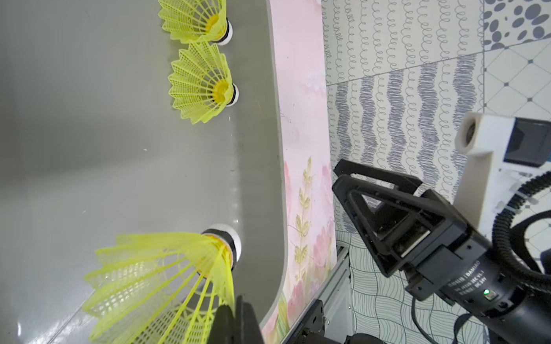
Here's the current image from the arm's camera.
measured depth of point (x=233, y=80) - 11.8 inches.
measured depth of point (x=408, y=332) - 27.1 inches.
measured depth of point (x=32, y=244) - 5.6 inches.
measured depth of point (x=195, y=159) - 10.2 inches.
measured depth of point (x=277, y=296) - 11.1 inches.
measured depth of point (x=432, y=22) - 22.3 inches.
